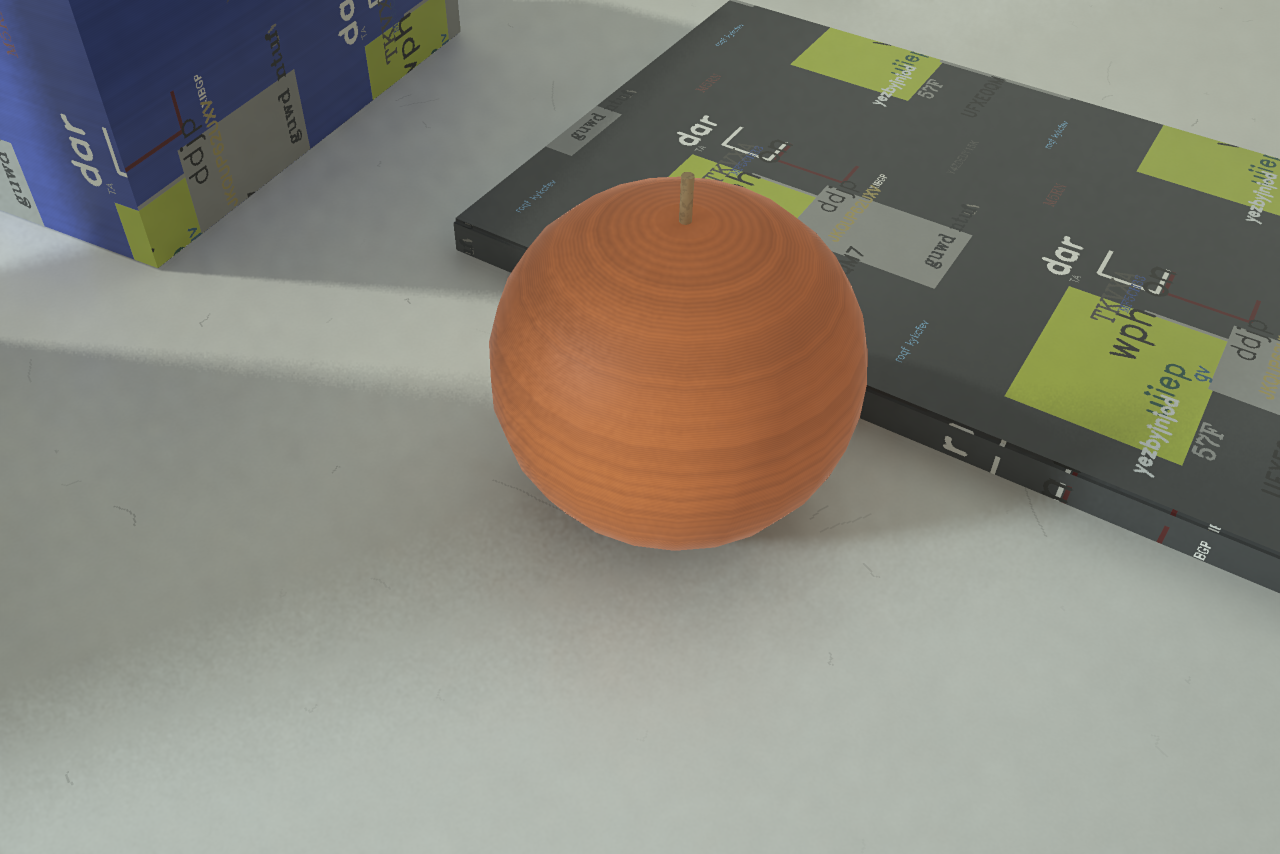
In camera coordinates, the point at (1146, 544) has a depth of 0.271 meters.
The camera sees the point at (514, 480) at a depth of 0.280 meters.
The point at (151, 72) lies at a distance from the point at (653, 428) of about 0.180 meters.
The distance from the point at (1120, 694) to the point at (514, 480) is 0.138 meters.
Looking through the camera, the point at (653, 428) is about 0.219 meters away.
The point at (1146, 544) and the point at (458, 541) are 0.155 meters apart.
